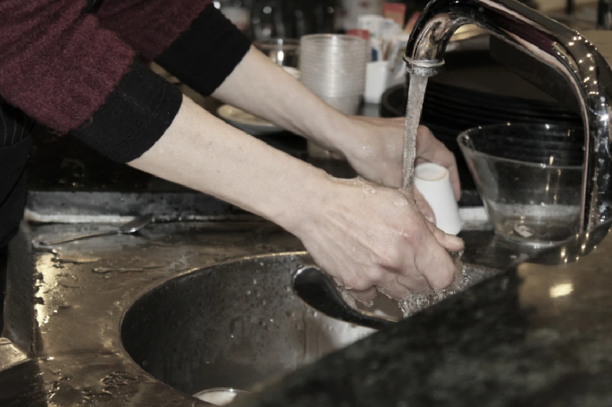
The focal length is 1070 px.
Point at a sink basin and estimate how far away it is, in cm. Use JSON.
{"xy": [232, 324], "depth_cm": 113.5}
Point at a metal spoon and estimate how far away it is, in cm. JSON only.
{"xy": [120, 230], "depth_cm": 116.3}
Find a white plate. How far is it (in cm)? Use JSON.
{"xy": [247, 121], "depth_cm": 141.0}
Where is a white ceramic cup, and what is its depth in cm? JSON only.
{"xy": [439, 196], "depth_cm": 107.6}
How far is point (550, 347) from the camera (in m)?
0.600
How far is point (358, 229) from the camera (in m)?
0.908
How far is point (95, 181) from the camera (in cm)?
120.4
